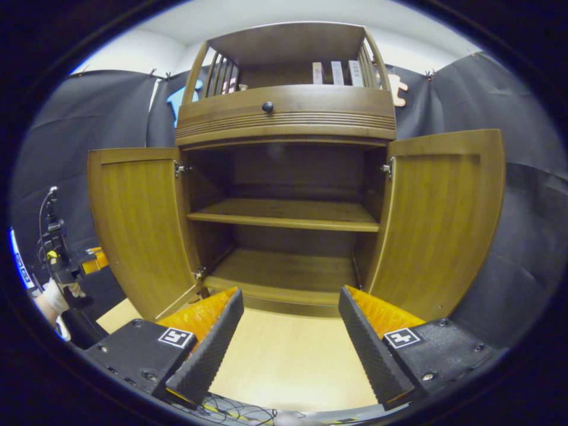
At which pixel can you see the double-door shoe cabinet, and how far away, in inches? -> (284, 118), 14.7 inches
